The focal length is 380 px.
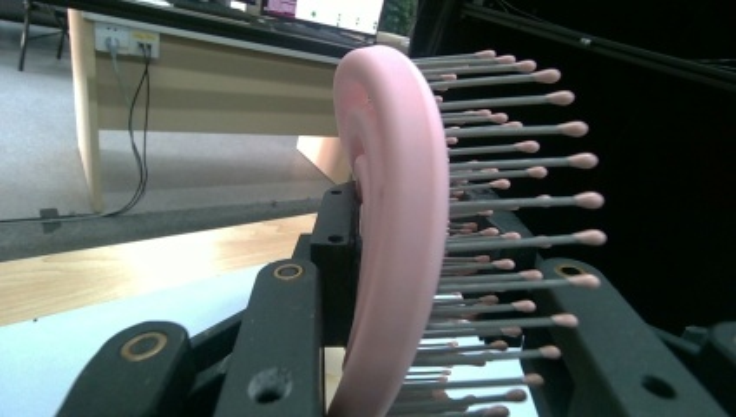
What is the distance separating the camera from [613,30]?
3.486 feet

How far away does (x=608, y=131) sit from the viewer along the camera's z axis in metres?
1.111

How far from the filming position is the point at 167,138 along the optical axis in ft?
7.081

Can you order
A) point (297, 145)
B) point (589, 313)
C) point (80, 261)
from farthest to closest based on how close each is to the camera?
1. point (297, 145)
2. point (80, 261)
3. point (589, 313)

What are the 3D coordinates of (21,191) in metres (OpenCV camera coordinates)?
(-1.344, -0.064, 1.451)

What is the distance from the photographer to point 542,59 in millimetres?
1196

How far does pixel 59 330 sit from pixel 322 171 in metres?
2.040

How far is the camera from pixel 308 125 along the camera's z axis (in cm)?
180.2

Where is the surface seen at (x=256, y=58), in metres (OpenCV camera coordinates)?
(-0.440, -0.591, 1.478)

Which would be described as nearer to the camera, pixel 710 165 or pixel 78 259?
pixel 78 259

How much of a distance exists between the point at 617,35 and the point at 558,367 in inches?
51.49

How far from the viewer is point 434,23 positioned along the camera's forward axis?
1.344m

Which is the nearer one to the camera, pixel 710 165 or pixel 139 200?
pixel 710 165

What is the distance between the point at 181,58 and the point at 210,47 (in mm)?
110

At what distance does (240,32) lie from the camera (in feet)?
3.416

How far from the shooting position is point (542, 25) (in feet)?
3.724

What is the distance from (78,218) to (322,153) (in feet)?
4.078
